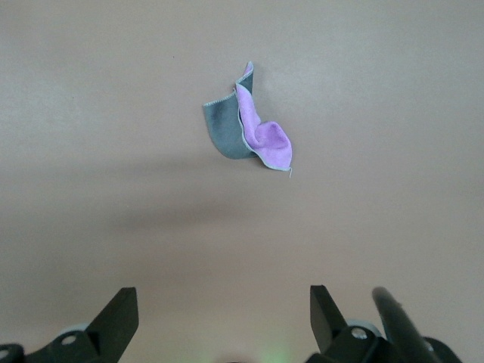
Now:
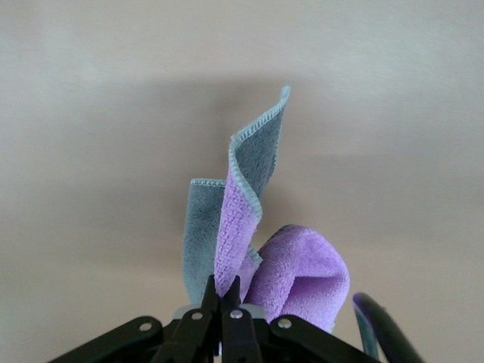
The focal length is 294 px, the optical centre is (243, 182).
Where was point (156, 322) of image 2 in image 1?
on the gripper
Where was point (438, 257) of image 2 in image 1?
[310, 150]
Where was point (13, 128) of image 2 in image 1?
[10, 98]
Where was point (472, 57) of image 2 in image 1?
[299, 26]
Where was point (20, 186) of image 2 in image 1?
[14, 144]
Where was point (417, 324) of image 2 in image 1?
[309, 201]
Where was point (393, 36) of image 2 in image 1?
[257, 18]
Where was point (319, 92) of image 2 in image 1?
[222, 53]
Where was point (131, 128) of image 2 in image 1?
[103, 88]
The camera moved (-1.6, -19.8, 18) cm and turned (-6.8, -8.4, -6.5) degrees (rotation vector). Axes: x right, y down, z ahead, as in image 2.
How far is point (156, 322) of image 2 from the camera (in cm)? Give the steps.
Match in image 1: it moves with the camera, so can't triangulate
Depth ≈ 11.2 cm
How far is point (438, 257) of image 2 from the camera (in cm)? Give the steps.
Match in image 1: (310, 150)
Lens distortion: small
With the camera's turn undone = (310, 150) rotated by (6.8, 8.4, 6.5) degrees = (365, 123)
Disparity in y = 123 - 257 = -134 px
Pixels from centre = 123 - 182 = -59 px
Depth = (focal length · move down - pixels from centre · move ahead) / disparity = (294 · (-19.8) - (-59) · 18) / (-134) = (-5821.2 - (-1062)) / (-134) = -4759.2 / (-134) = 35.5 cm
